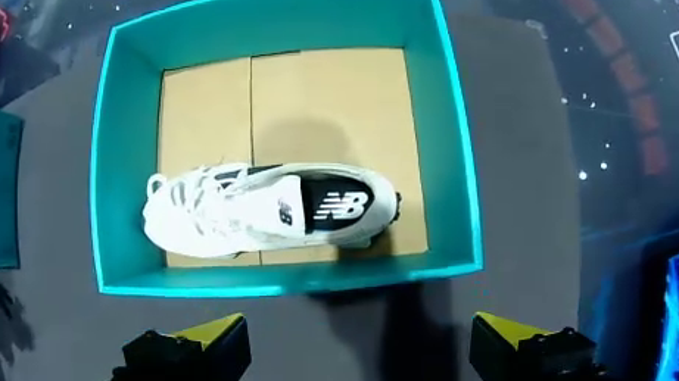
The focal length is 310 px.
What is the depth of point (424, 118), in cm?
35.2
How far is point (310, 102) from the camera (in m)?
0.385
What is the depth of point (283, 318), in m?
0.375
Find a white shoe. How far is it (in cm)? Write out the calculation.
Location: (268, 206)
Opposite edges: (268, 167), (275, 251)
Size in the image = sqrt((275 - 268)**2 + (251 - 167)**2) = 84 px
True size ~ 8.1 cm
Depth = focal length * true size / size in the image = 310 * 8.1 / 84 = 29.9 cm
